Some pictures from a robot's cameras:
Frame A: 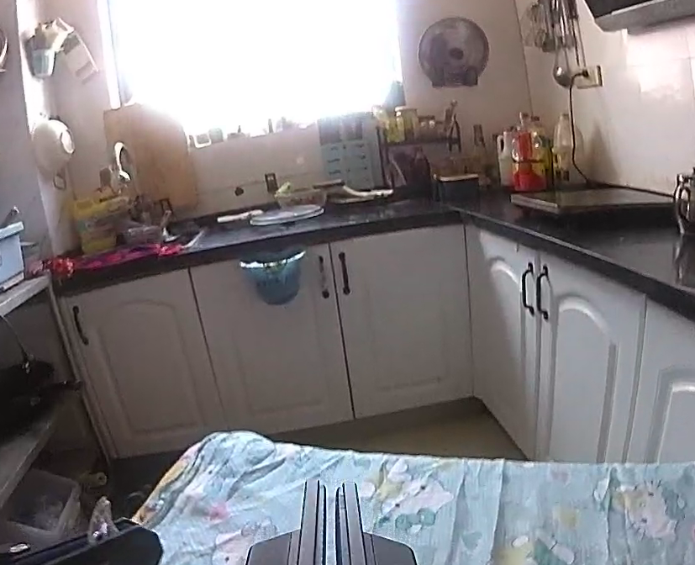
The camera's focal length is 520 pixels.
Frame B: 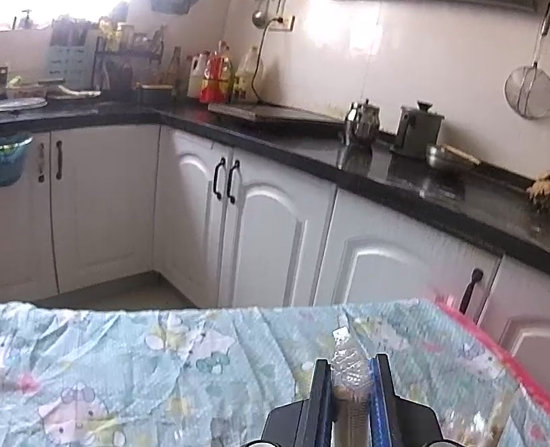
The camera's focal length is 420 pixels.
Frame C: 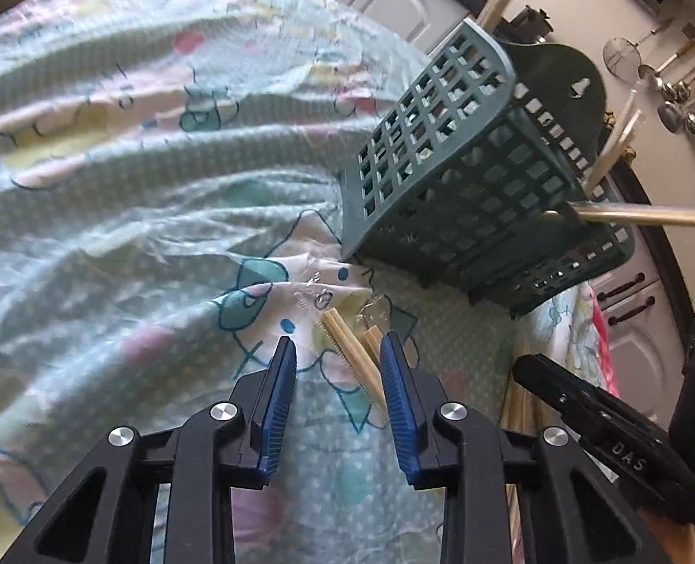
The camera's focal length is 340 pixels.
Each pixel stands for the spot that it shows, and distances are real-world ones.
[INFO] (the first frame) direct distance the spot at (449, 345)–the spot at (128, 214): 121cm
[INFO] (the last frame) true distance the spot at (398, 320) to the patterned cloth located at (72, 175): 17cm
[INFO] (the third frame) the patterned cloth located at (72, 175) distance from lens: 10cm
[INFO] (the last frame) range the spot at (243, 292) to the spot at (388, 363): 6cm
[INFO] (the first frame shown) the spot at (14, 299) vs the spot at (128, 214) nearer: The spot at (14, 299)
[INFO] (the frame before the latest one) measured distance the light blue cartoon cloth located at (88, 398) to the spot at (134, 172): 115cm
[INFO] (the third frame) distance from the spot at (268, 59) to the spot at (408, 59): 28cm
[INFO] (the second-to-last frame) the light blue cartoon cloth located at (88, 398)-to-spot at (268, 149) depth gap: 63cm
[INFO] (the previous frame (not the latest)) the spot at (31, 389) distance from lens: 39cm
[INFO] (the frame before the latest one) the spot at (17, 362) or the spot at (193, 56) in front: The spot at (17, 362)
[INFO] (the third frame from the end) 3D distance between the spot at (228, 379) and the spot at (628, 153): 146cm
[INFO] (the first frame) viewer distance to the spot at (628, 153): 145cm
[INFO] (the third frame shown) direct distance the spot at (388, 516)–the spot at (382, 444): 3cm
